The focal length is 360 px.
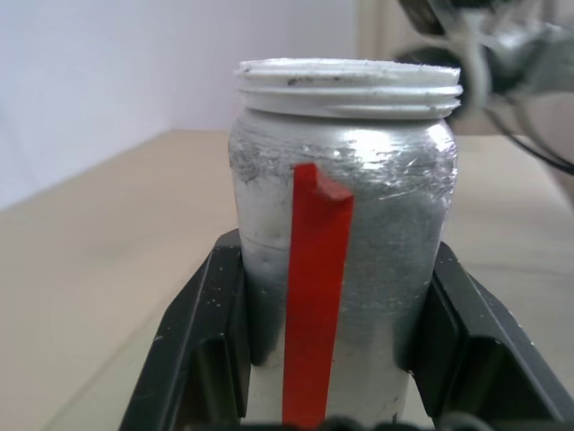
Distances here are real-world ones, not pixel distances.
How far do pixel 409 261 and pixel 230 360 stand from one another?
0.119 feet

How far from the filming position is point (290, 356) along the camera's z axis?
6.6 centimetres

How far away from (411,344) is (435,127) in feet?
0.145

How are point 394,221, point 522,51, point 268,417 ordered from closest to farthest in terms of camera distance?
point 394,221 < point 268,417 < point 522,51

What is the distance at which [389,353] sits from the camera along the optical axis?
7.1cm

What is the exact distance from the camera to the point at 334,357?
0.069 metres

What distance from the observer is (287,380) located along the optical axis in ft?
0.226

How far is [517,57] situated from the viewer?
0.252 metres

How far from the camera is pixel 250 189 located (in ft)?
0.208

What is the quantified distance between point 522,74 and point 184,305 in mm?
303

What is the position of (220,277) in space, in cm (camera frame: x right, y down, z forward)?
(-1.4, 1.2, 7.0)

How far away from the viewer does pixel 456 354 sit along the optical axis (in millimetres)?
61

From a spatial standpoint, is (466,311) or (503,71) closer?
(466,311)

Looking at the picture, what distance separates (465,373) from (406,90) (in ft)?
0.165

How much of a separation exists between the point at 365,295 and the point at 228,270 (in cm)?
2.8

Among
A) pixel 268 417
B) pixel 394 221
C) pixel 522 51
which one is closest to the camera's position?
pixel 394 221

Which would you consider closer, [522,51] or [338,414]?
[338,414]

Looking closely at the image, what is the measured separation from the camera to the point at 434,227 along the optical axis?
0.207 feet

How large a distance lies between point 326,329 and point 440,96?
0.045 m

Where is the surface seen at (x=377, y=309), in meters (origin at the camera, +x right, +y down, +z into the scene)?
(0.016, 0.017, 0.064)

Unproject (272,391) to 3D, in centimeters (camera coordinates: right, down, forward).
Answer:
(-0.4, 4.0, 7.9)

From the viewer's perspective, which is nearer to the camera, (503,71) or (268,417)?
(268,417)

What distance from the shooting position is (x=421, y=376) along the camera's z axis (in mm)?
74
